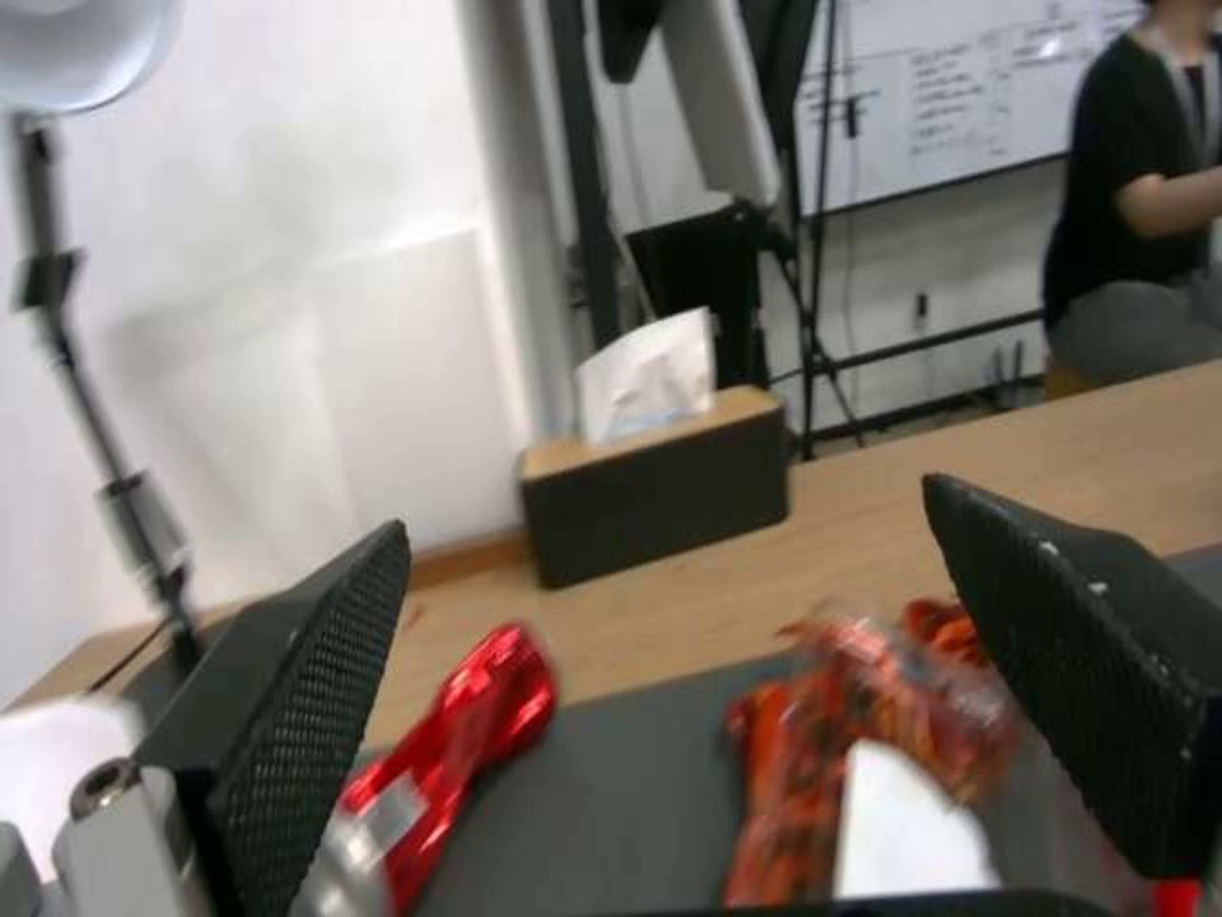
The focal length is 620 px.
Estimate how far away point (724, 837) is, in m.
0.295
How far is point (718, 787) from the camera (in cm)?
32.0
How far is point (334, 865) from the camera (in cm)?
27.2
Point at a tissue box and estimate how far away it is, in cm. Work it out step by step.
Location: (651, 494)
Edge pixels: (527, 522), (785, 447)
Size in the image = √((785 − 527)² + (522 − 447)²) = 269 px
Actual size ≈ 22.3 cm
Distance from the camera = focal length × actual size / size in the image = 620 × 22.3 / 269 = 51.4 cm
